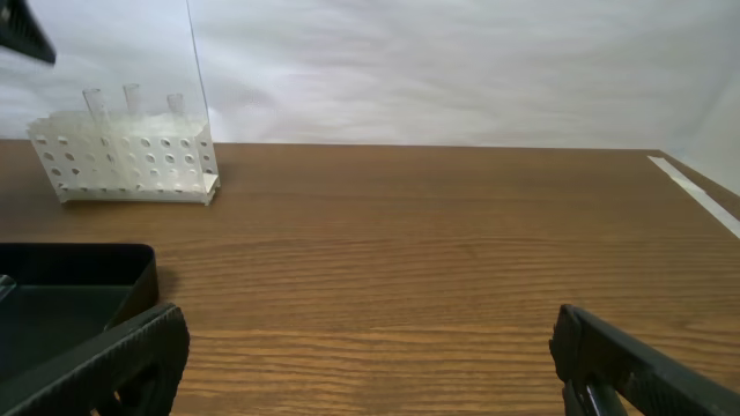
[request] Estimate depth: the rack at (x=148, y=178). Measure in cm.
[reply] 43.9 cm.
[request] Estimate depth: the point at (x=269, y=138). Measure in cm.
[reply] 61.4 cm.
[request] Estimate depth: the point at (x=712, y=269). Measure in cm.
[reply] 39.1 cm.
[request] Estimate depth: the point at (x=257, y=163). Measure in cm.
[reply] 55.5 cm.
